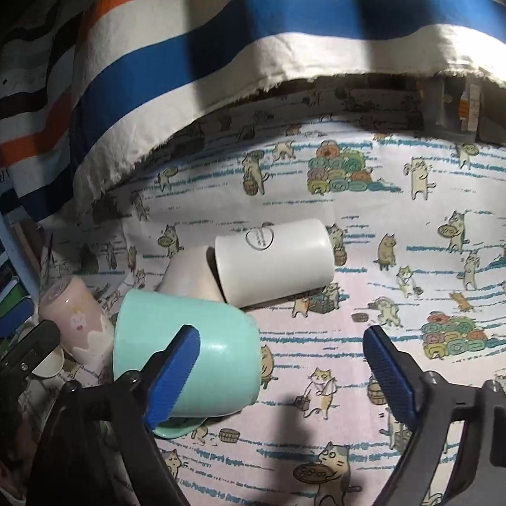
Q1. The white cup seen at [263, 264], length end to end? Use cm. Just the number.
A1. 10.8

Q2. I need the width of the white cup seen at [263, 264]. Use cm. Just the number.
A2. 7.2

